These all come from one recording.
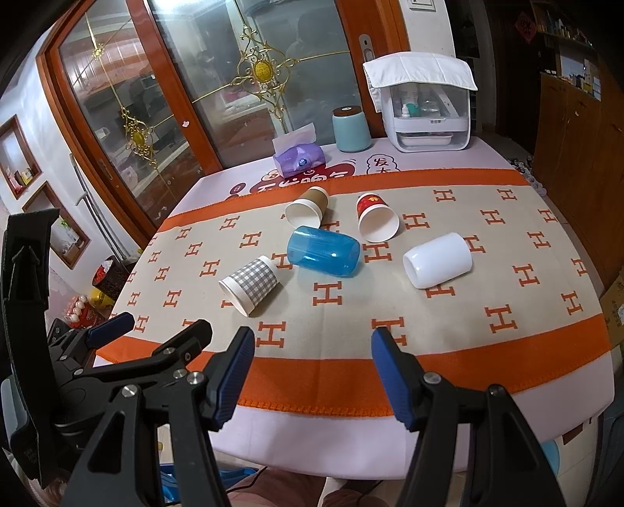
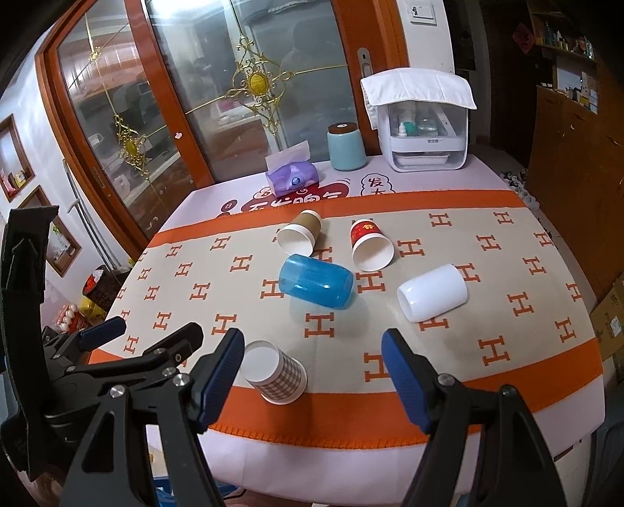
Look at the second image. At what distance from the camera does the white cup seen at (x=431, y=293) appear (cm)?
29.5
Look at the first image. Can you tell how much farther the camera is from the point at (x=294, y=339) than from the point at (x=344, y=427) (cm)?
9.6
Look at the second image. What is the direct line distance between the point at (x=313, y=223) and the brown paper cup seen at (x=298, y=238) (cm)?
4.3
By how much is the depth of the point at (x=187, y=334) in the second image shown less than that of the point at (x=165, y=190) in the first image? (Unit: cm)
132.0
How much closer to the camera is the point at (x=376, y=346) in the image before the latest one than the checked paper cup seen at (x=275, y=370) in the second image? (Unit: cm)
12.5
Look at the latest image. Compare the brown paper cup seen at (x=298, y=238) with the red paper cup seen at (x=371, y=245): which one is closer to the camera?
red paper cup
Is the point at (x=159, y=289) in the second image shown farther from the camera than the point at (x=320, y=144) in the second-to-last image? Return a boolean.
false
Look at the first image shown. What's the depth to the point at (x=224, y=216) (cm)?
61.5
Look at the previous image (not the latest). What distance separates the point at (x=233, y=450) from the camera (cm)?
24.3
